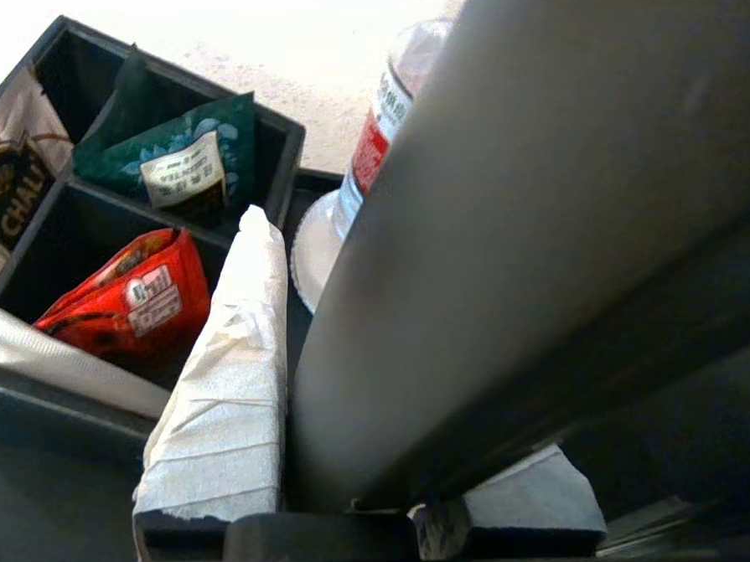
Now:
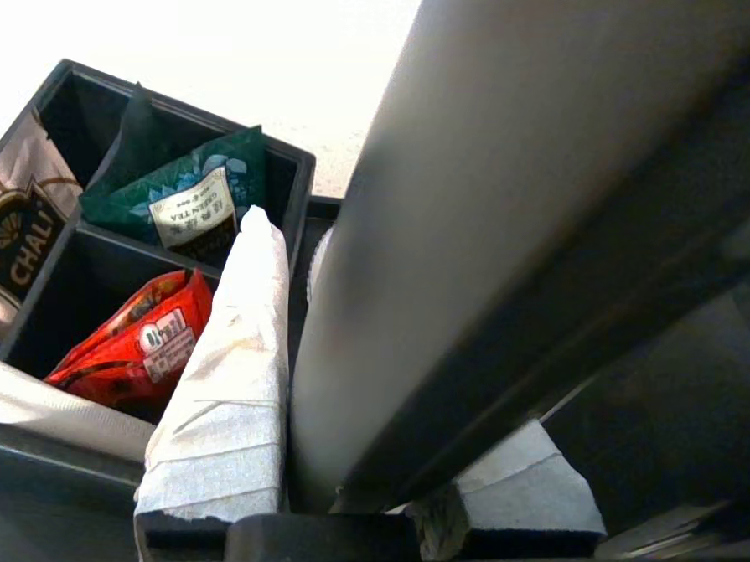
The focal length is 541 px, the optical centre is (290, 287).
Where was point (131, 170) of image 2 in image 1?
[124, 129]
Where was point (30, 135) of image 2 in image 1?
[25, 89]
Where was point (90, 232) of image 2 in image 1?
[82, 187]
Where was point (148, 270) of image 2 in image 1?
[137, 226]
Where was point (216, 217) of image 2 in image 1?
[205, 181]
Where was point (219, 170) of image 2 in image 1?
[210, 134]
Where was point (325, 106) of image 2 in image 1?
[318, 81]
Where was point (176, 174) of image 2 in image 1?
[168, 135]
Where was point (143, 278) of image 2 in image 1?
[132, 233]
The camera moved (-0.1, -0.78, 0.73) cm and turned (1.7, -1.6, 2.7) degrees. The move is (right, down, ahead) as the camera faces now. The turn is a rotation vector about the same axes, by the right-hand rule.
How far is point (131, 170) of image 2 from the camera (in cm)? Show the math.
In image 1: (124, 129)
Lens distortion: small
With the camera's turn undone = (124, 129) rotated by (-1.7, 1.6, -2.7) degrees = (135, 155)
Shift in y = 155 - 170 = -15 px
Pixels from centre = 155 - 287 = -132 px
Depth = (focal length * move down - pixels from centre * move ahead) / shift = (541 * (-0.78) - (-132) * 0.73) / (-15) = (-421.98 - (-96.36)) / (-15) = -325.62 / (-15) = 21.7 cm
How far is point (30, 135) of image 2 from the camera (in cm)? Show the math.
In image 1: (25, 89)
Lens distortion: small
With the camera's turn undone = (25, 89) rotated by (-1.7, 1.6, -2.7) degrees = (38, 121)
Shift in y = 121 - 135 = -14 px
Pixels from centre = 121 - 287 = -166 px
Depth = (focal length * move down - pixels from centre * move ahead) / shift = (541 * (-0.78) - (-166) * 0.73) / (-14) = (-421.98 - (-121.18)) / (-14) = -300.8 / (-14) = 21.5 cm
